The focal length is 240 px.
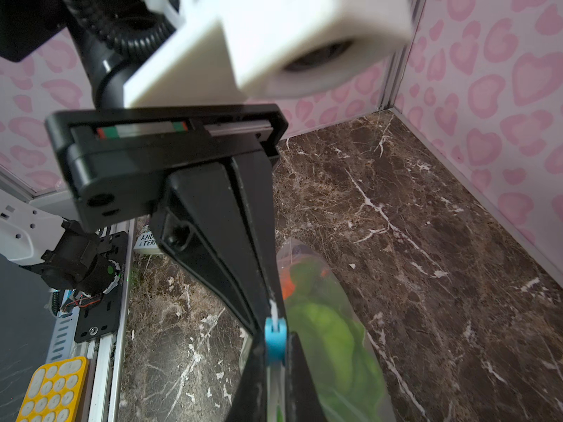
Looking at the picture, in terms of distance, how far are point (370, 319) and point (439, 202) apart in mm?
273

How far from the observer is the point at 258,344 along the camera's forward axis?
0.277ft

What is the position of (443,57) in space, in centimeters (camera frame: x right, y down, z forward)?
(34.7, -30.9, 52.2)

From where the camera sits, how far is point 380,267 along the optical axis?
426 millimetres

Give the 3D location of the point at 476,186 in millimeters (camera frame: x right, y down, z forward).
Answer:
(413, -48, 516)

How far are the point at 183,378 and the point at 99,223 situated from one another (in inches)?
13.81

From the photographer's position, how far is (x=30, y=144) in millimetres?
532

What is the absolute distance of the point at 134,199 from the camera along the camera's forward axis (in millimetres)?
87

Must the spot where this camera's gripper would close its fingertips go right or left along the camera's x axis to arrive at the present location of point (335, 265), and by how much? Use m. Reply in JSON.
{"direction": "right", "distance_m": 0.102}

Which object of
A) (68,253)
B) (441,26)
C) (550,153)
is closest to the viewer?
(68,253)

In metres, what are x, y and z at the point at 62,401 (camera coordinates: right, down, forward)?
(-0.320, 0.260, 0.333)

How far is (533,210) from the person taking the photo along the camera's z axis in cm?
43.1

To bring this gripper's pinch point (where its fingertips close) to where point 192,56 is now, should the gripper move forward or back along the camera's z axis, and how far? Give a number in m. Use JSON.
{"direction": "back", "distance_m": 0.034}

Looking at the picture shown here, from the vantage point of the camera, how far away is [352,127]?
0.643 metres

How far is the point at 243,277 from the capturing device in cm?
9.3

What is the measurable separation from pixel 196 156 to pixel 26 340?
57.2 cm

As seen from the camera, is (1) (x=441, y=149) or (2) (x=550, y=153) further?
(1) (x=441, y=149)

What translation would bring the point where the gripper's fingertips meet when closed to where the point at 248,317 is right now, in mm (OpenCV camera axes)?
(-10, -7, 8)

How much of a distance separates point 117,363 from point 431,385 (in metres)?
0.472

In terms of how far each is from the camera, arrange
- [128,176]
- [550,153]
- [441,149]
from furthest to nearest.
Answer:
[441,149] → [550,153] → [128,176]

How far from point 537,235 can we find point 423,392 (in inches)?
13.39

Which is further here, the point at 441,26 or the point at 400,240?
the point at 441,26

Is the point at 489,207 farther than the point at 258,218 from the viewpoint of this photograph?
Yes

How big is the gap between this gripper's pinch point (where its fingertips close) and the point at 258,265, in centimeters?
3.0

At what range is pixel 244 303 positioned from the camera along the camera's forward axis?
3.91 inches

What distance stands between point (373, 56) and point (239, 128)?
72mm

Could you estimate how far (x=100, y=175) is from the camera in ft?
0.228
